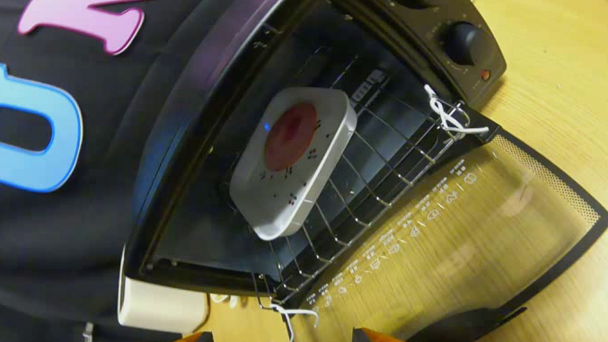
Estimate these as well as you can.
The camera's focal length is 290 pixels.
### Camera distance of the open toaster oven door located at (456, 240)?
The camera is 20.6 centimeters from the open toaster oven door located at (456, 240).

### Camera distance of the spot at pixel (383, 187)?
The camera is 23.5 centimeters from the spot at pixel (383, 187).

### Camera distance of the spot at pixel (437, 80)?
The camera is 18.9 centimeters from the spot at pixel (437, 80).

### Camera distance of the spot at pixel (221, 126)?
The camera is 15.2 centimeters from the spot at pixel (221, 126).

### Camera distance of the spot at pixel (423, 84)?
The camera is 19.3 centimeters from the spot at pixel (423, 84).

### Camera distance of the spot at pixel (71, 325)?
The camera is 50.6 centimeters from the spot at pixel (71, 325).

